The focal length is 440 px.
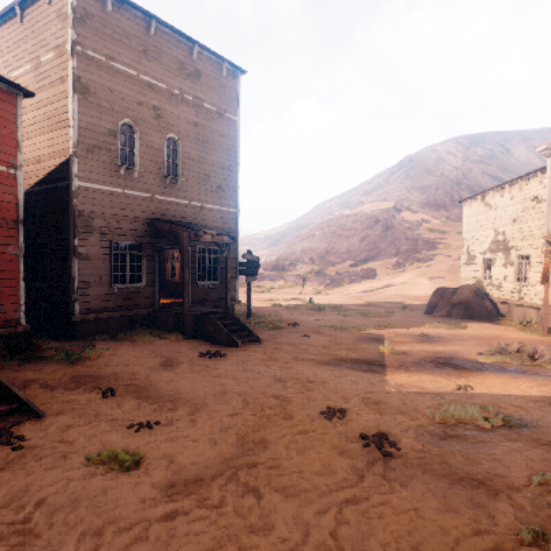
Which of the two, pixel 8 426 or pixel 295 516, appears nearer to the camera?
pixel 295 516

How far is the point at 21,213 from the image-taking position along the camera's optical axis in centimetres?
1110

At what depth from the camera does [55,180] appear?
13275 mm

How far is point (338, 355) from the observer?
12891 millimetres

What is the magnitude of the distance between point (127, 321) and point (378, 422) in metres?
10.0

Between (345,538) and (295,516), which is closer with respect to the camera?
(345,538)

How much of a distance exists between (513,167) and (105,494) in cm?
8146

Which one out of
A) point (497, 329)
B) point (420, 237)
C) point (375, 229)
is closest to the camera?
point (497, 329)

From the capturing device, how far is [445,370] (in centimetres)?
1133

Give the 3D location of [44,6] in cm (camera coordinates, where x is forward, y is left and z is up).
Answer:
(1344, 726, 842)

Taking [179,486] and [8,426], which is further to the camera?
[8,426]

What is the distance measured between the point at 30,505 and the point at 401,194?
2631 inches

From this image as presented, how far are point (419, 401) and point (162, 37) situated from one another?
48.3ft

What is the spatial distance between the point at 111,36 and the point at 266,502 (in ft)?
47.7

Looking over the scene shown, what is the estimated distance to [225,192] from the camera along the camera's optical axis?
18.7 metres

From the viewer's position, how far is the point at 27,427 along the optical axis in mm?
6571

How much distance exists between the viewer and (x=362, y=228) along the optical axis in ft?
190

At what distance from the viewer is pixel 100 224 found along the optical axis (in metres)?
13.5

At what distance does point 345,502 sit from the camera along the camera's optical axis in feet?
15.7

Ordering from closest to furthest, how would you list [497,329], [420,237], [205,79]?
[205,79]
[497,329]
[420,237]

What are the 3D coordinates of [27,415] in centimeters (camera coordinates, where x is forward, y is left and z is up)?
(693, 410, -232)

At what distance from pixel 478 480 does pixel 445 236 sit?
47.8 metres

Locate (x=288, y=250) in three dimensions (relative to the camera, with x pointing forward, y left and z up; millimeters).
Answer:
(62571, -1703, 3518)
